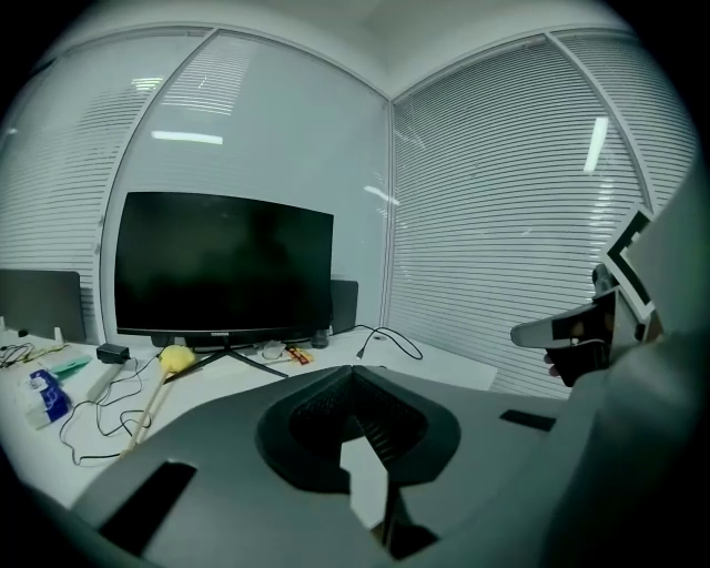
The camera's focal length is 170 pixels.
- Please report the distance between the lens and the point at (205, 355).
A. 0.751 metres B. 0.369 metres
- B. 0.369 metres
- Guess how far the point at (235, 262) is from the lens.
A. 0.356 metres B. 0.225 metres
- A. 0.356 metres
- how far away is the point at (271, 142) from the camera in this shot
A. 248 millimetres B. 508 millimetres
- B. 508 millimetres
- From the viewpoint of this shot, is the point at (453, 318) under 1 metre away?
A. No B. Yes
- B. Yes
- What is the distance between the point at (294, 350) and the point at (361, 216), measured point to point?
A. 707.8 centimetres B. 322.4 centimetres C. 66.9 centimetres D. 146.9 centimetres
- C. 66.9 centimetres
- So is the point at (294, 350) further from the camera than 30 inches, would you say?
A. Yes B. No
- B. No
